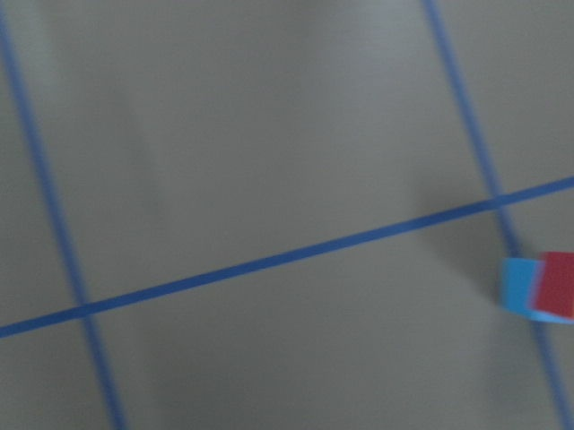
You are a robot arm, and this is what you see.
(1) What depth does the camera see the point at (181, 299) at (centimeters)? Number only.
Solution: 38.4
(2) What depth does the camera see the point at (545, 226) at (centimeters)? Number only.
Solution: 39.0
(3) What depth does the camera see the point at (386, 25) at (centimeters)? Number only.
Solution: 39.2
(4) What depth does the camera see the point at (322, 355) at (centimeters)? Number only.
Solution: 38.4
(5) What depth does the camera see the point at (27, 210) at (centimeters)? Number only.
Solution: 38.3
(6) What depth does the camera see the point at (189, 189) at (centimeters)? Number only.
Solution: 38.6
